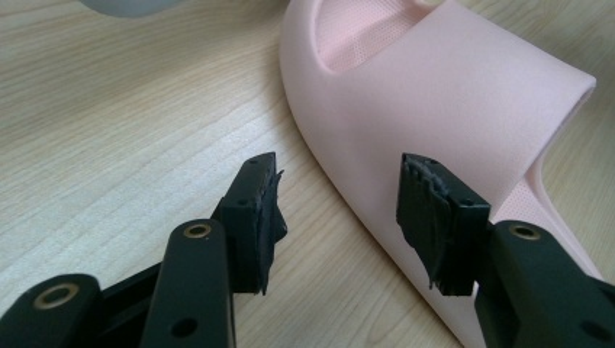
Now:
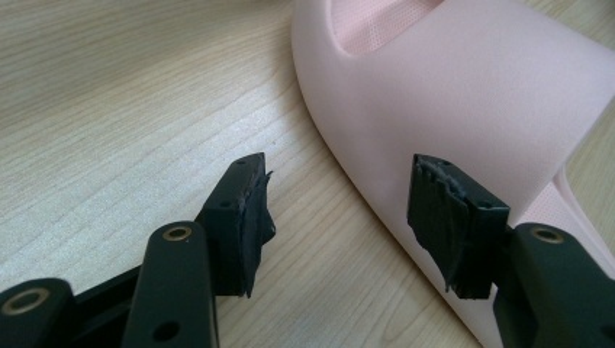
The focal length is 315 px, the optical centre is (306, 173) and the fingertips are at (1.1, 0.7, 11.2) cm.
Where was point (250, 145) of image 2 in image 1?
[241, 156]
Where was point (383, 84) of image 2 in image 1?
[364, 98]
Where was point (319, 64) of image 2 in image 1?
[305, 80]
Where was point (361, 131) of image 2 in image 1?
[344, 143]
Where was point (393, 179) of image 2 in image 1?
[375, 187]
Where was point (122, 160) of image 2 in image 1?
[120, 170]
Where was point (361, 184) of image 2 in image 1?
[347, 193]
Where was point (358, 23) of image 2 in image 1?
[343, 41]
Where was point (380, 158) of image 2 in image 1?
[362, 168]
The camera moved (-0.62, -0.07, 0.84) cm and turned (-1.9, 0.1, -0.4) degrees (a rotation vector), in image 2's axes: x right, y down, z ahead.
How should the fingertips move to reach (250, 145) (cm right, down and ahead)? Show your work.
Same point in image 1: (241, 156)
Lens distortion: small
Corrected for the turn = (241, 156) rotated by (1.9, -0.1, 0.4) degrees = (240, 145)
Parallax in x = 240 - 250 = -10 px
Pixels from centre = 240 - 306 = -66 px
Depth = (focal length × move right - pixels from centre × move ahead) / parallax = (315 × (-0.62) - (-66) × 0.84) / (-10) = (-195.3 - (-55.44)) / (-10) = -139.86 / (-10) = 14.0 cm
Right of the camera = (x - centre x) × depth / focal length = (250 - 306) × 14.0 / 315 = -2.5 cm
Down from the camera = (y - centre y) × depth / focal length = (145 - 173) × 14.0 / 315 = -1.2 cm
From the fingertips = (right, down, depth) - fingertips = (-2.5, -1.2, 14.0) - (1.1, 0.7, 11.2) = (-3.6, -1.9, 2.8) cm
Between the fingers? no
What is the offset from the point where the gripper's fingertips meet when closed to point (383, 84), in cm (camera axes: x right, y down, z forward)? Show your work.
Same point in image 1: (364, 98)
Lens distortion: small
Corrected for the turn = (364, 98) rotated by (1.9, -0.1, 0.4) degrees = (364, 87)
Parallax in x = 364 - 383 = -19 px
Pixels from centre = 364 - 306 = 58 px
Depth = (focal length × move right - pixels from centre × move ahead) / parallax = (315 × (-0.62) - 58 × 0.84) / (-19) = (-195.3 - 48.72) / (-19) = -244.02 / (-19) = 12.8 cm
Right of the camera = (x - centre x) × depth / focal length = (383 - 306) × 12.8 / 315 = 3.1 cm
Down from the camera = (y - centre y) × depth / focal length = (84 - 173) × 12.8 / 315 = -3.6 cm
From the fingertips = (right, down, depth) - fingertips = (3.1, -3.6, 12.8) - (1.1, 0.7, 11.2) = (2.0, -4.3, 1.6) cm
Between the fingers? no
